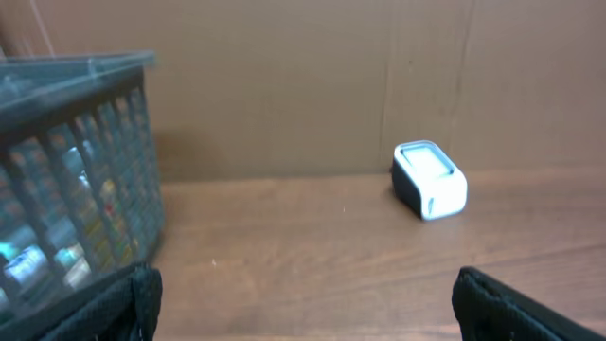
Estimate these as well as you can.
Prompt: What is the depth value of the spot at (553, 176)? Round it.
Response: Its depth is about 25 inches.

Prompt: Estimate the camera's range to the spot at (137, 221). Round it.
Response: Around 15 inches.

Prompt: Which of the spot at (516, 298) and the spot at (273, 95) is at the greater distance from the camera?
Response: It's the spot at (273, 95).

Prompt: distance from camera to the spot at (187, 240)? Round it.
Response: That's 20 inches.

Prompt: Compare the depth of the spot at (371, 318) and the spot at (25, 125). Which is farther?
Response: The spot at (371, 318), by depth.

